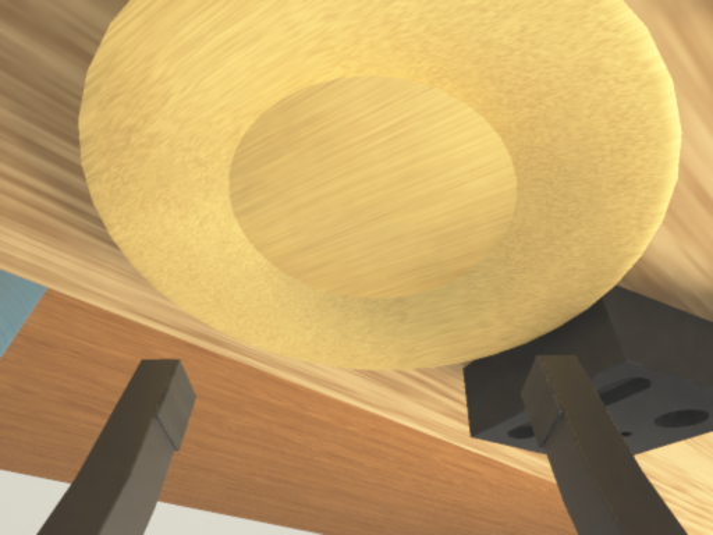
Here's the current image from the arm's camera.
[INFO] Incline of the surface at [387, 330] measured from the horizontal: 22 degrees
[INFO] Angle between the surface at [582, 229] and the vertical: 68 degrees
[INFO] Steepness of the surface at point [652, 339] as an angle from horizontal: 90 degrees
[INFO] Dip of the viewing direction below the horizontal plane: 40 degrees
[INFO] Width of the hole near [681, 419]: 1.9 centimetres
